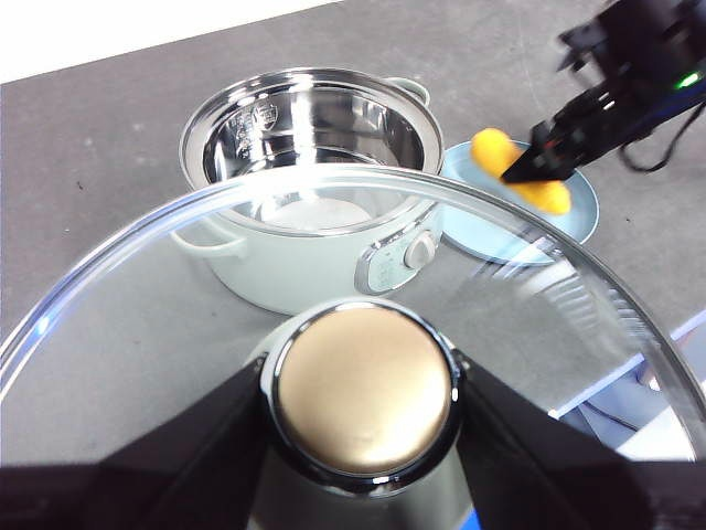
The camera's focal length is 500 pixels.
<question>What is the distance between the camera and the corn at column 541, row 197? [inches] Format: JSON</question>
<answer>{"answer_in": 20.2}</answer>
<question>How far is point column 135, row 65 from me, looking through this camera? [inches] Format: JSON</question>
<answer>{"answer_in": 30.5}</answer>
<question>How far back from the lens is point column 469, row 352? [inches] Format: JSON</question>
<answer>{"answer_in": 18.6}</answer>
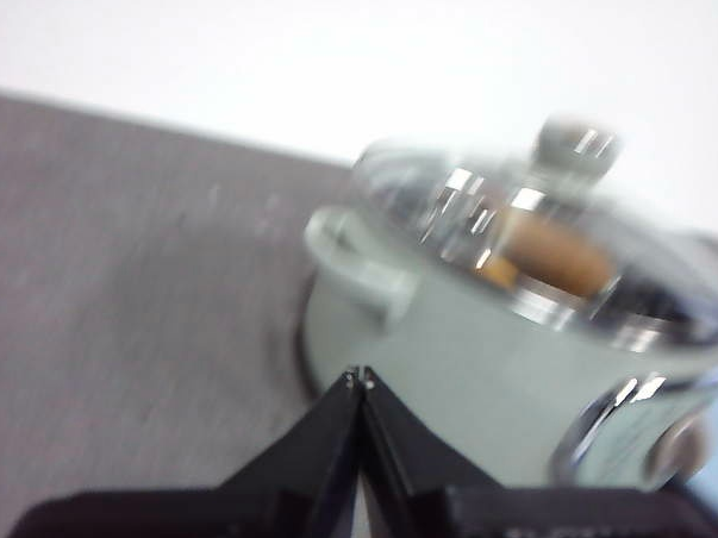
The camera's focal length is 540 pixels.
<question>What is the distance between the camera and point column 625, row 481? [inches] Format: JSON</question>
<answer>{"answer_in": 10.2}</answer>
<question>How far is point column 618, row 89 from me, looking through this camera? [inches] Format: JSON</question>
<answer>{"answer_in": 33.5}</answer>
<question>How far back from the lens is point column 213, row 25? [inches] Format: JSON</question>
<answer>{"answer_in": 27.2}</answer>
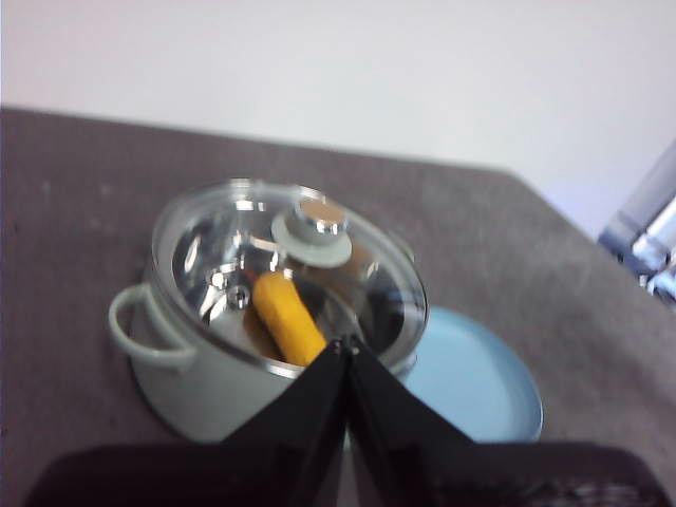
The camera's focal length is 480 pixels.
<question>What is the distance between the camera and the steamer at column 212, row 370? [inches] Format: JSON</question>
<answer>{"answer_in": 12.7}</answer>
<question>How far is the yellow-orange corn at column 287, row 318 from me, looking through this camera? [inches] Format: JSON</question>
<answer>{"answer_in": 17.0}</answer>
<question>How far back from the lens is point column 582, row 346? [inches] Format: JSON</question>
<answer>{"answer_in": 28.0}</answer>
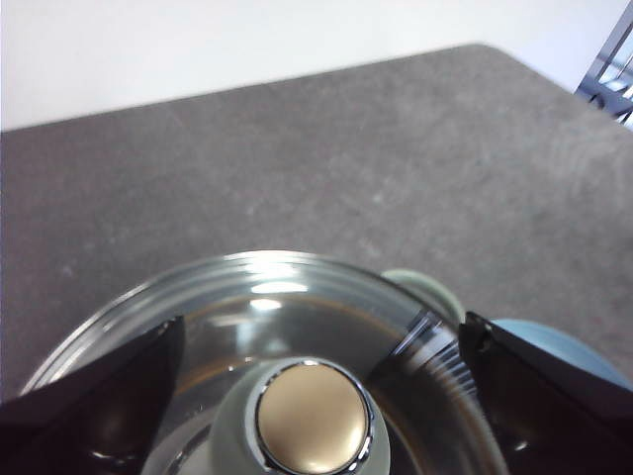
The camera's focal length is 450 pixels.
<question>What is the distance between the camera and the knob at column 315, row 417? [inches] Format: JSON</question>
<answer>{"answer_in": 6.2}</answer>
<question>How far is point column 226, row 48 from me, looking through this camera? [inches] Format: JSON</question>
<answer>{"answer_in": 24.1}</answer>
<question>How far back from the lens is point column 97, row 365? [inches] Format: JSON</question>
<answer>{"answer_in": 3.9}</answer>
